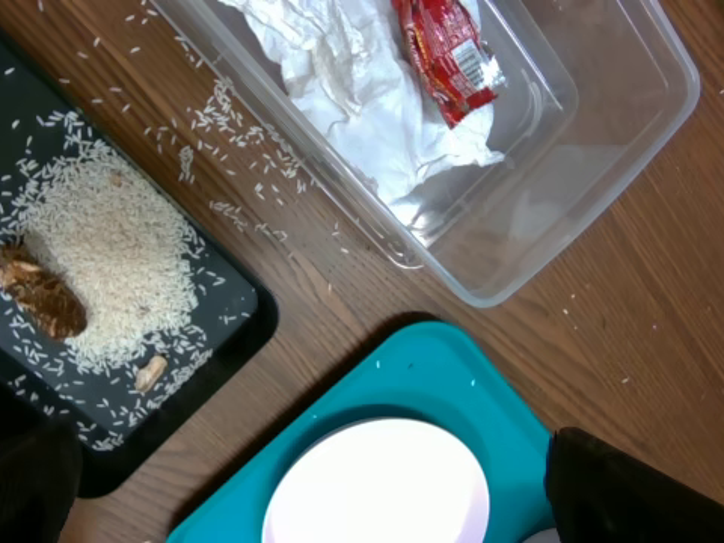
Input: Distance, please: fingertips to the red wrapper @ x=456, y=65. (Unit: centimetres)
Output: 29.9 cm.
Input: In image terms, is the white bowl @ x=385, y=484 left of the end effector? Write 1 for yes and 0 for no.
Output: 0
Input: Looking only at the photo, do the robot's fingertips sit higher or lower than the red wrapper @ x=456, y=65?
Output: Lower.
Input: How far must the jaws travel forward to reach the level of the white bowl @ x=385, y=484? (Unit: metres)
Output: 0.210 m.
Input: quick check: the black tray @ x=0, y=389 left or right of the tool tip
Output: Left.
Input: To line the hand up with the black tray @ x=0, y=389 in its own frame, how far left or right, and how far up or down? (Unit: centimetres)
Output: Left: 20.9 cm, down: 13.9 cm.
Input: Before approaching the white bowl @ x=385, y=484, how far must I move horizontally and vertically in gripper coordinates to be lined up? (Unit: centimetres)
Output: Right: 5.6 cm, down: 25.6 cm.
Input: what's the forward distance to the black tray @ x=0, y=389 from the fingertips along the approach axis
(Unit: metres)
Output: 0.184 m.
